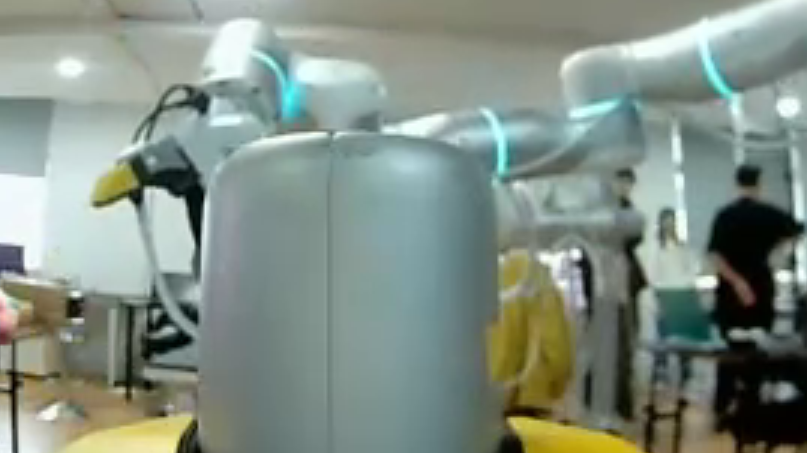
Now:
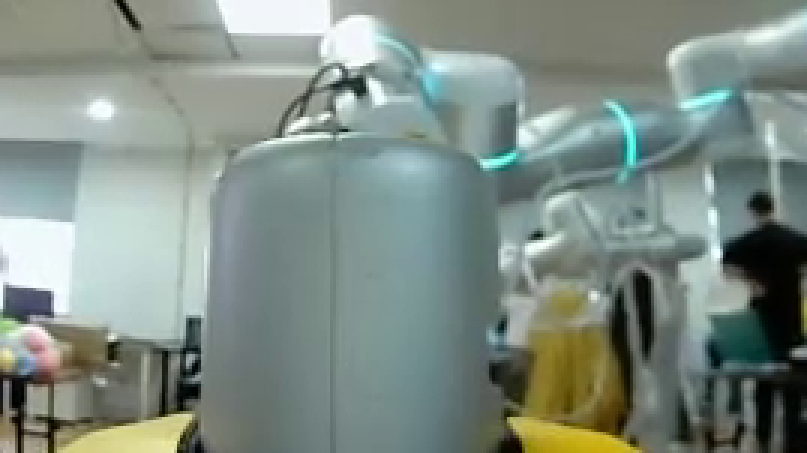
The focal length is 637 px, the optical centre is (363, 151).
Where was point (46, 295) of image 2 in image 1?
[17, 250]
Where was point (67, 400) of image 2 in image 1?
[35, 356]
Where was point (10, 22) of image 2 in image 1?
out of view
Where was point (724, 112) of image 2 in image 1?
[611, 121]
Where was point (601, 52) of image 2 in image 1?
[565, 20]
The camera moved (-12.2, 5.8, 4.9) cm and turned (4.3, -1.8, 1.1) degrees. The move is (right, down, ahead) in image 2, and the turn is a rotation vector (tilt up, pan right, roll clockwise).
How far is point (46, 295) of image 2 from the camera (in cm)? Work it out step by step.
In image 1: (17, 250)
Lens distortion: too large to triangulate
Depth ≈ 455.1 cm
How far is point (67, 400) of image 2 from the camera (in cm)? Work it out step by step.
In image 1: (35, 356)
Lens distortion: too large to triangulate
Depth ≈ 430.4 cm
